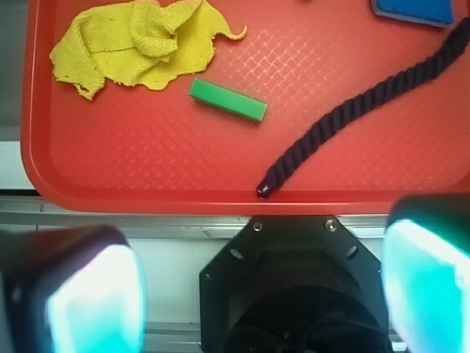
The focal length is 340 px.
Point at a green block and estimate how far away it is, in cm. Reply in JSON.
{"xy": [227, 101], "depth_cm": 25.9}
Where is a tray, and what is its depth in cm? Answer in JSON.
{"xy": [142, 175], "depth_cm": 28.0}
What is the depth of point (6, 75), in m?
0.284
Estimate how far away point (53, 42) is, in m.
0.280
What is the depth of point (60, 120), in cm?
28.0
